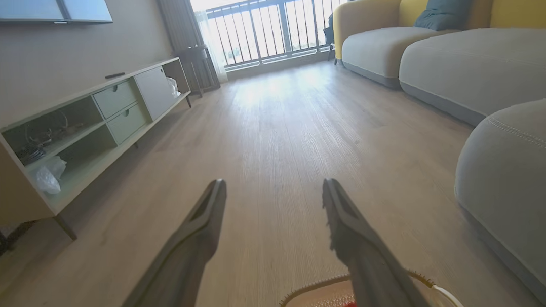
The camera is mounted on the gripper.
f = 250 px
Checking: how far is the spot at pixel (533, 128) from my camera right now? Approx. 42.7 centimetres.
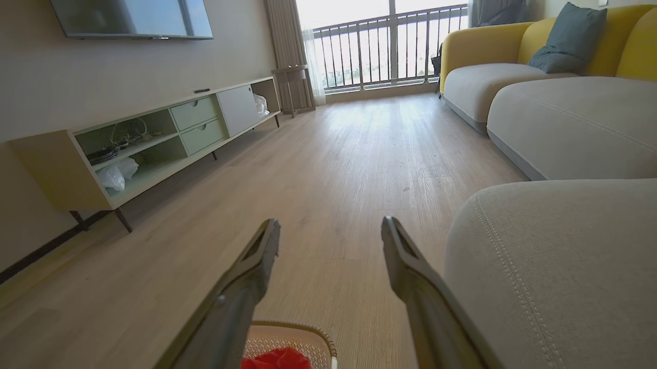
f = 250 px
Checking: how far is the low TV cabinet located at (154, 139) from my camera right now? Approx. 135.9 centimetres.
